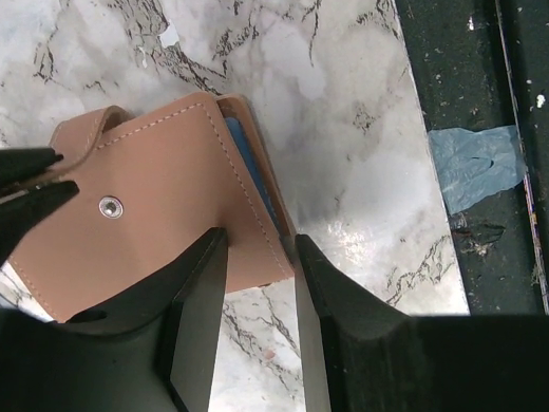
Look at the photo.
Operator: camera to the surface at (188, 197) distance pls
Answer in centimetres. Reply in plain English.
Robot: It's 14.4cm away.
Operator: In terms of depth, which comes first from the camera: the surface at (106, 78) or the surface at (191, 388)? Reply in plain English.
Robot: The surface at (191, 388) is closer to the camera.
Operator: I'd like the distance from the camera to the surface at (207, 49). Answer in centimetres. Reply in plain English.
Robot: Roughly 13.8cm from the viewpoint.
